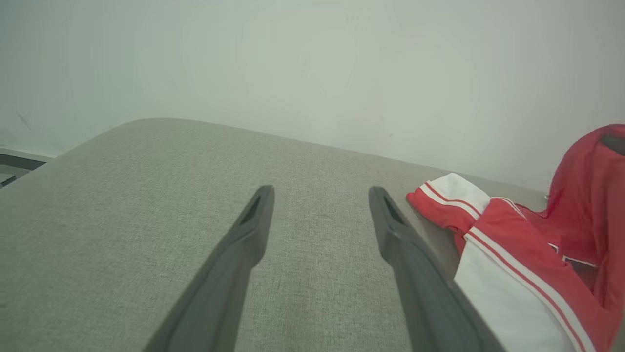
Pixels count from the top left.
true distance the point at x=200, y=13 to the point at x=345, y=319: 630 millimetres
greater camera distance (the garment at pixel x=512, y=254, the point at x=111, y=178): the point at x=111, y=178
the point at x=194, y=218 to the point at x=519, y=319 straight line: 313 millimetres
